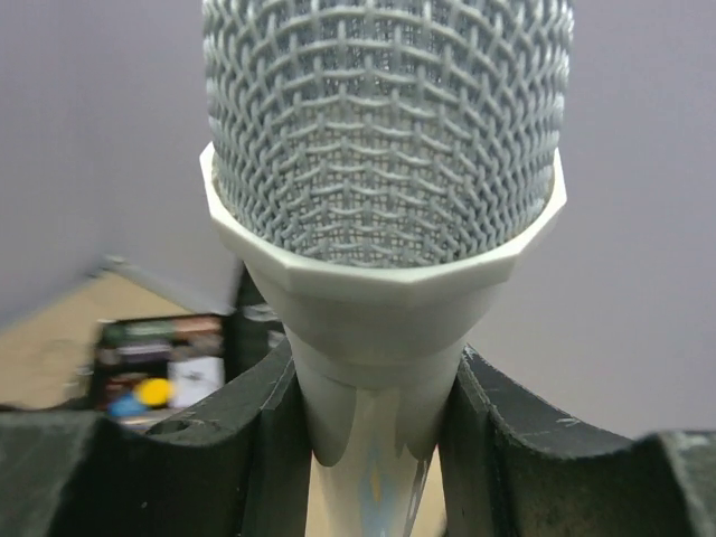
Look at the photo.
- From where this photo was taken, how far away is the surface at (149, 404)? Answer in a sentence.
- From where the picture was taken, the surface at (149, 404) is about 28.3 inches away.
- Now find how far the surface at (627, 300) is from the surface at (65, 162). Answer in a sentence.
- Measured in 3D, the distance from the surface at (65, 162) to the surface at (627, 300) is 36.4 inches.
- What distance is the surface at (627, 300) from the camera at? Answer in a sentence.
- The estimated depth of the surface at (627, 300) from the camera is 21.7 inches.
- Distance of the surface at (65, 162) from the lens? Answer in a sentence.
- From the viewpoint of this photo, the surface at (65, 162) is 34.7 inches away.
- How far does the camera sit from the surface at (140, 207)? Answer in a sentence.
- The image puts the surface at (140, 207) at a depth of 37.3 inches.
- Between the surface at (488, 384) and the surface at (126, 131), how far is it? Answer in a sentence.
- distance from the surface at (126, 131) to the surface at (488, 384) is roughly 36.1 inches
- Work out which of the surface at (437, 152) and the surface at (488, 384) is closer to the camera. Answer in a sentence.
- Between the surface at (437, 152) and the surface at (488, 384), the lens is nearest to the surface at (437, 152).
